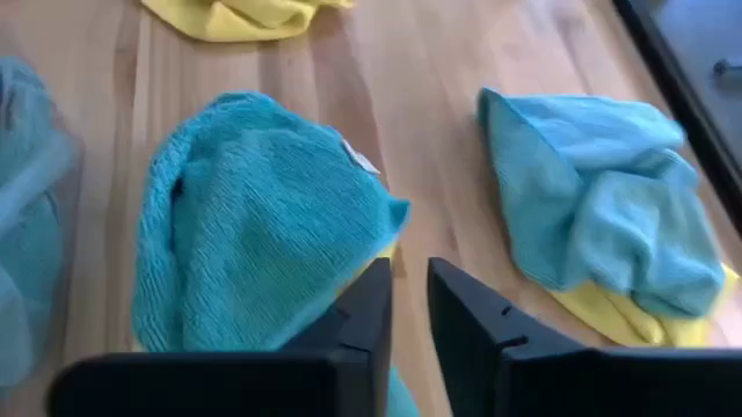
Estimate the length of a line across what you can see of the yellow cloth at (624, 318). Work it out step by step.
Real span ≈ 10.8 cm
Edge pixels: (552, 295), (705, 344)
Apparent span = sqrt((705 - 552)^2 + (344 - 295)^2) = 161 px
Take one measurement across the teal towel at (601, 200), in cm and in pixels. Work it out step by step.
Real span ≈ 14.4 cm
Edge pixels: (507, 223), (697, 177)
Apparent span = sqrt((697 - 507)^2 + (223 - 177)^2) = 195 px
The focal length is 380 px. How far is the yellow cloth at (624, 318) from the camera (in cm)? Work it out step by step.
Depth = focal length * real span / apparent span = 380 * 10.8 / 161 = 25.5 cm
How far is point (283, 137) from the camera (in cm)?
22.4
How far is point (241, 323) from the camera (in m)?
0.168
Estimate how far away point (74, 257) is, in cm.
22.1
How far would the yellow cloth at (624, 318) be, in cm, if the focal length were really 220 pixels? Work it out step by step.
Depth = focal length * real span / apparent span = 220 * 10.8 / 161 = 14.8 cm
